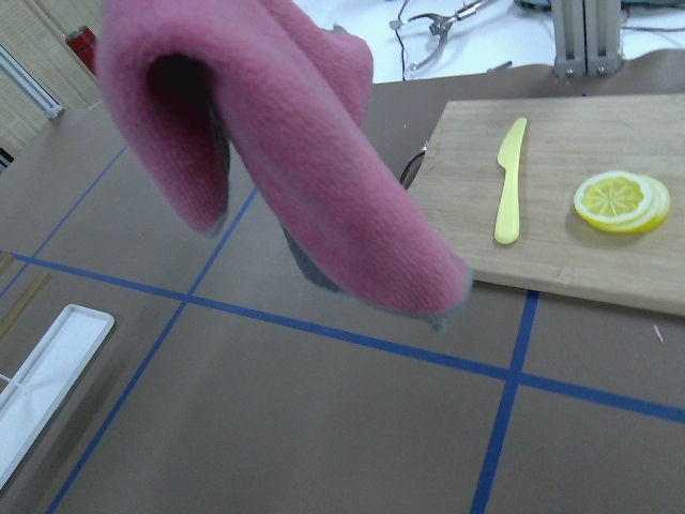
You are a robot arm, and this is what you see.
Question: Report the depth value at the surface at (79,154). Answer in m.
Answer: Estimated at 1.029 m.

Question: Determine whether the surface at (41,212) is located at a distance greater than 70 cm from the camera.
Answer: Yes.

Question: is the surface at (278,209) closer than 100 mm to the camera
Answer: No.

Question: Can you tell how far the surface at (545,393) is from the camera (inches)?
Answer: Maybe 15.1 in.

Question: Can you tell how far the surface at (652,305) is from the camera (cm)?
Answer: Estimated at 38.4 cm.

